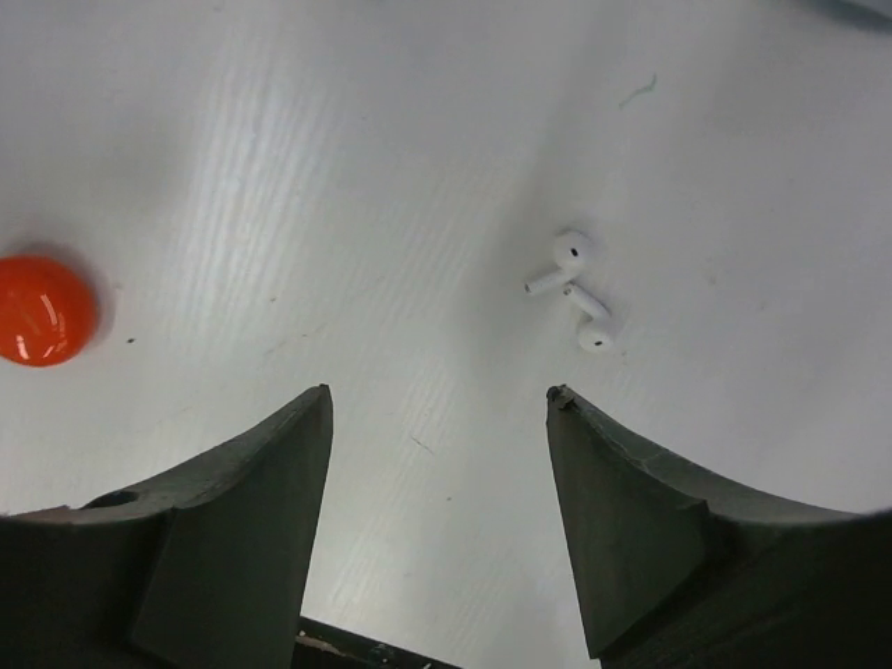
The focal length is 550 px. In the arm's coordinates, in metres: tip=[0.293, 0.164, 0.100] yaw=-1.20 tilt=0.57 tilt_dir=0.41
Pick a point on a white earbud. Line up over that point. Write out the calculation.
White earbud: pixel (574, 250)
Going straight down, the gripper lands at: (446, 307)
Error right in the picture ≈ 0.053 m
Error up in the picture ≈ 0.026 m
Picture right, in the arm's axes = (cos(yaw), sin(yaw)) = (cos(-1.20), sin(-1.20)) = (0.362, -0.932)
Picture up, in the arm's axes = (-sin(yaw), cos(yaw)) = (0.932, 0.362)
Move = error right × picture right + error up × picture up = 0.053 × (0.362, -0.932) + 0.026 × (0.932, 0.362) = (0.043, -0.040) m
Goal = tip + move = (0.293, 0.164) + (0.043, -0.040) = (0.336, 0.124) m
Distance to move = √(0.043² + (-0.040)²) = 0.059 m
Lined up before the move (within 0.02 m)? 0.059 ≥ 0.02, so no
